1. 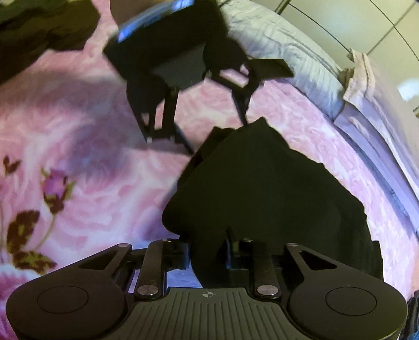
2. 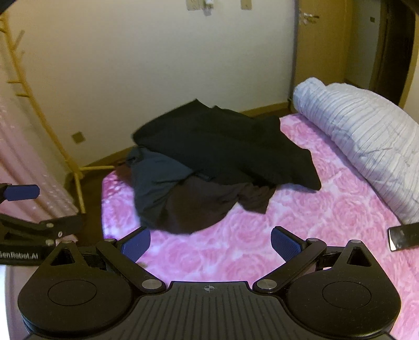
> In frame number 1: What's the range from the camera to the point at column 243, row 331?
About 1.5 inches from the camera.
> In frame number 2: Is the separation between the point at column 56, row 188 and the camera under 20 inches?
no
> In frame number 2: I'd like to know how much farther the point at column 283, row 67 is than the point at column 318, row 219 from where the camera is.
Approximately 39.6 inches.
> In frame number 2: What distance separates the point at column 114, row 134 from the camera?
Roughly 53.4 inches from the viewpoint.
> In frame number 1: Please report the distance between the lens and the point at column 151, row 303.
The camera is 1.9 inches from the point at column 151, row 303.
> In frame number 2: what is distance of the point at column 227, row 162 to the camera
Maybe 18.9 inches.
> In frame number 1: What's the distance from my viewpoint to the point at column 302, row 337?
Looks like 1.3 inches.
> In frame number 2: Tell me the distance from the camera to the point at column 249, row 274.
About 15.3 inches from the camera.
